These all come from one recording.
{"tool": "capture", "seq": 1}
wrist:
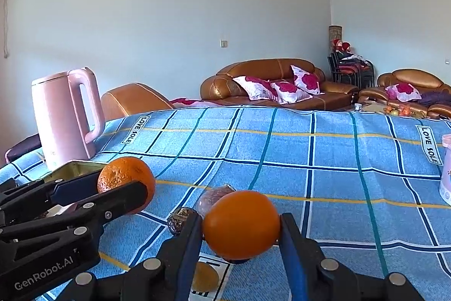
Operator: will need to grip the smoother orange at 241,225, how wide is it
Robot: 3.8 cm, roughly.
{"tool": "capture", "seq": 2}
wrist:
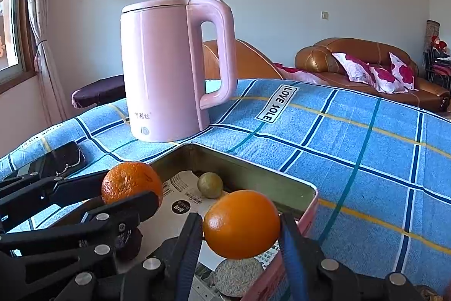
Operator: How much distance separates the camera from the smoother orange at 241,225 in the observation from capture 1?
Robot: I'd estimate 10.6 cm.
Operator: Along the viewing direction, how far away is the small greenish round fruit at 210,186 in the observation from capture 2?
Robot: Around 22.8 cm.
